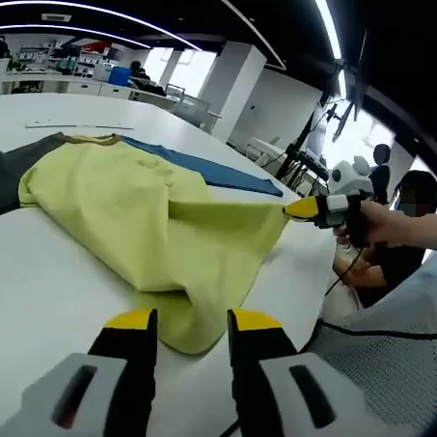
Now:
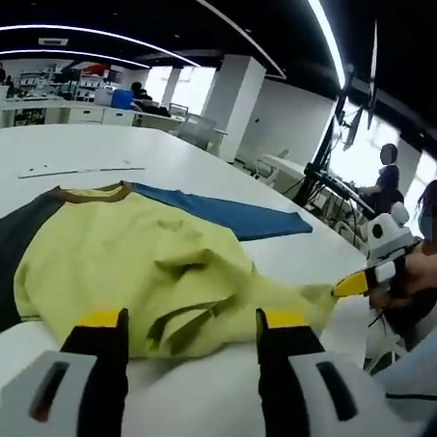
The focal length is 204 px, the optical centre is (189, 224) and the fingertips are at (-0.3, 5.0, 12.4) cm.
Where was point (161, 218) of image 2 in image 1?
[141, 159]
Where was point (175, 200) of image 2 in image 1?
[156, 150]
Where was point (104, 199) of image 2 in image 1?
[97, 142]
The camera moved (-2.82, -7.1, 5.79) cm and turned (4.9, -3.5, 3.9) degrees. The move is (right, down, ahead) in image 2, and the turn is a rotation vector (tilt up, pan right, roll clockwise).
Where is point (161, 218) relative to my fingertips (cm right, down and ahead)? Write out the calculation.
In image 1: (141, 159)
Lens distortion: too large to triangulate
Depth by eye: about 29.3 cm
Right of the camera = (x - centre x) * depth / focal length = (161 - 189) * 29.3 / 204 = -4.0 cm
Down from the camera = (y - centre y) * depth / focal length = (218 - 224) * 29.3 / 204 = -0.9 cm
Offset = (right, down, depth) - fingertips = (-4.0, -0.9, 29.3) - (-0.3, 5.0, 12.4) = (-3.7, -5.9, 16.9) cm
Between the fingers? no
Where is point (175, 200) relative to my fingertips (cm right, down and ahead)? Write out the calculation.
In image 1: (156, 150)
Lens distortion: too large to triangulate
Depth by eye: about 36.1 cm
Right of the camera: about -2.7 cm
Down from the camera: about -4.4 cm
Offset = (right, down, depth) - fingertips = (-2.7, -4.4, 36.1) - (-0.3, 5.0, 12.4) = (-2.4, -9.4, 23.7) cm
Between the fingers? no
